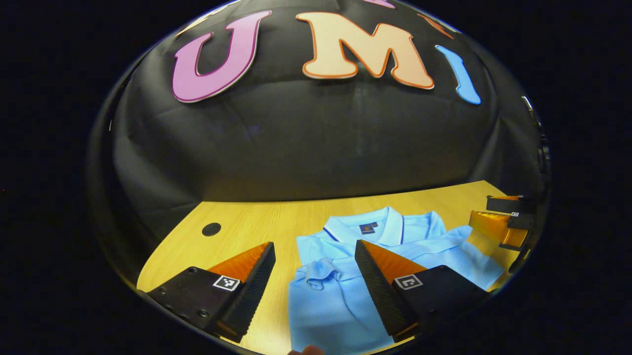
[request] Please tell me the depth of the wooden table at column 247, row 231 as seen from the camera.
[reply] 11.6 inches
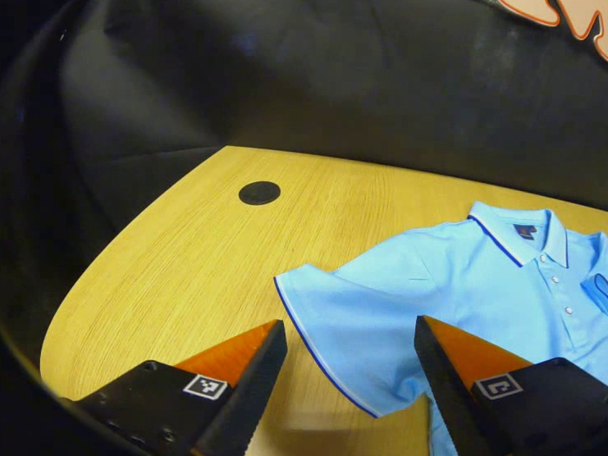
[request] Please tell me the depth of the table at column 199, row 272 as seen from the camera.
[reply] 8.9 inches
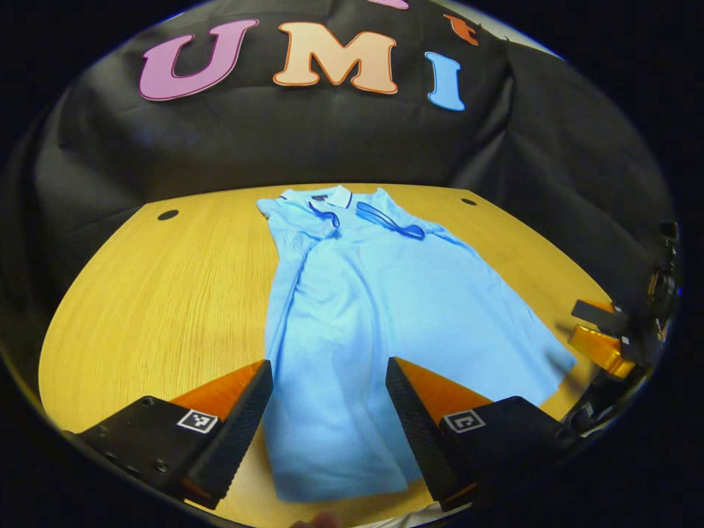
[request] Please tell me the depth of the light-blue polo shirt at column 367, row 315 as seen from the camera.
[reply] 9.1 inches
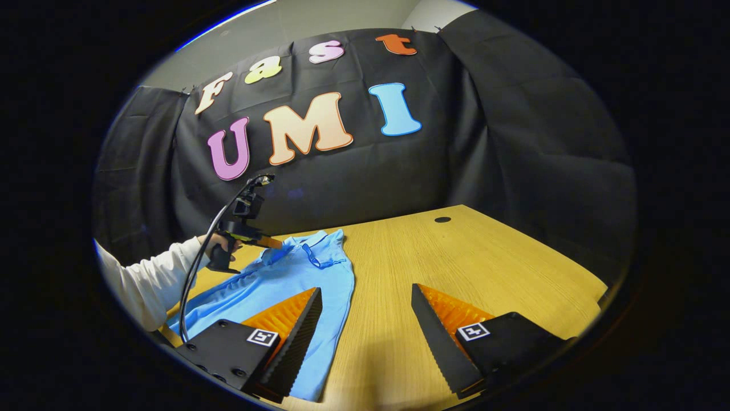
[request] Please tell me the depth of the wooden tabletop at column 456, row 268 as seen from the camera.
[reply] 10.9 inches
